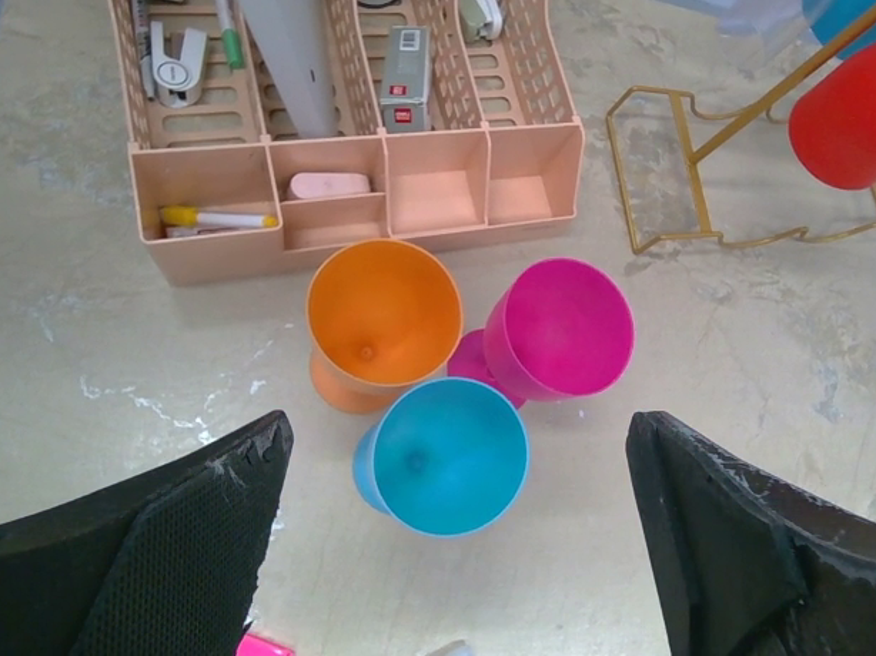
<question>Sliding the pink cup at pixel (559,328) away from the orange cup at pixel (383,314)? Push it right or left, as the camera sees it?</question>
<answer>right</answer>
<question>If the wrist rolled 180 degrees so the camera is upside down, would the orange cup at pixel (383,314) show up to the right or left of the pink cup at pixel (559,328)?</question>
<answer>right</answer>
